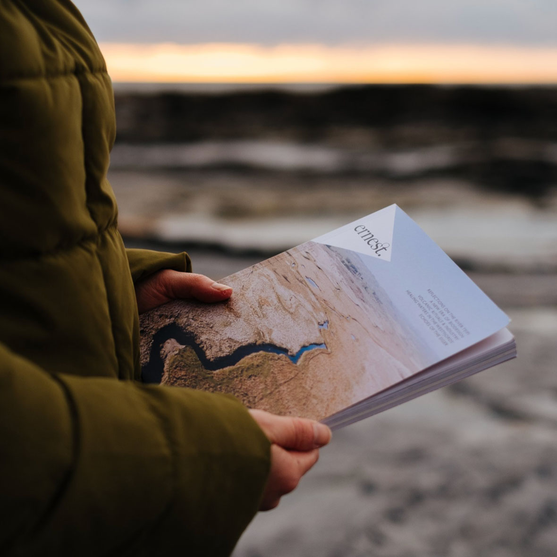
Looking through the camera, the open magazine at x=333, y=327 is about 0.60m away.
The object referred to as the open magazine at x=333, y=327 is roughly 0.25m long.
